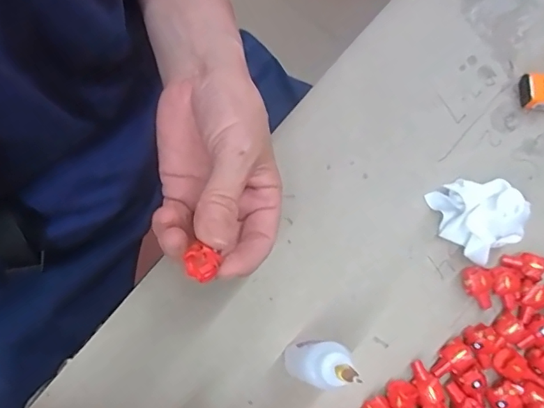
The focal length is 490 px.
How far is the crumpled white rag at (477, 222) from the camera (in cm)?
29.9
